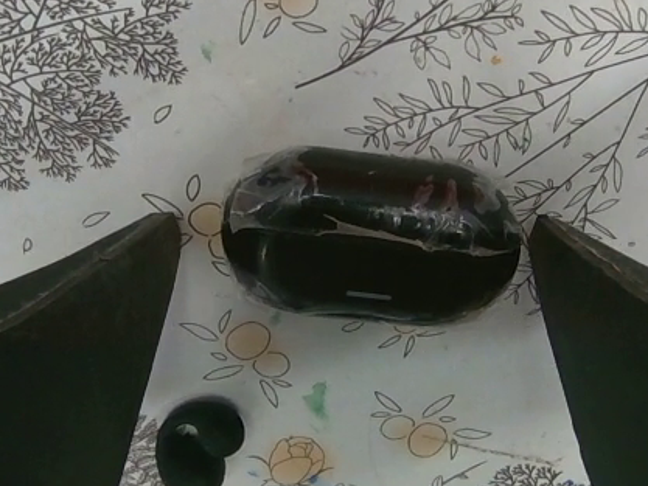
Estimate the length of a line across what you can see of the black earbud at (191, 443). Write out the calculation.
Physical size ≈ 2.0 cm
Endpoints: (161, 428), (225, 460)
Apparent size = sqrt((225 - 161)^2 + (460 - 428)^2) = 72 px
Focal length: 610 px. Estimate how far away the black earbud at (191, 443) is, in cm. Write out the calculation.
Depth = focal length * physical size / apparent size = 610 * 2.0 / 72 = 16.9 cm
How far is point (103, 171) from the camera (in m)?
0.146
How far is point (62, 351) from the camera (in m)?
0.095
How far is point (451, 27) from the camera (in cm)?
13.7
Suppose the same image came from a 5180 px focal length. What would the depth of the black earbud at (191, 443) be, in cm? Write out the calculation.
Depth = focal length * physical size / apparent size = 5180 * 2.0 / 72 = 143.9 cm
